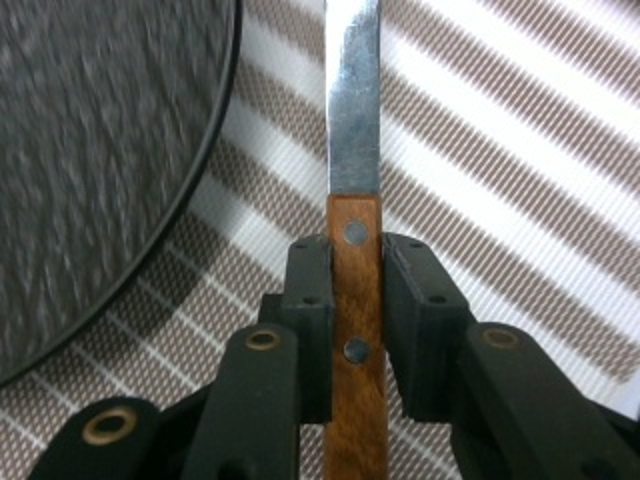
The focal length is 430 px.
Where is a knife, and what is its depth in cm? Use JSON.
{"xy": [357, 429], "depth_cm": 8.8}
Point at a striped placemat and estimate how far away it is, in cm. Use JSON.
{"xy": [563, 105], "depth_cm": 12.3}
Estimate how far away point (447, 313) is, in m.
0.071
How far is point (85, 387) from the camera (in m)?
0.119
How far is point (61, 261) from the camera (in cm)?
11.2
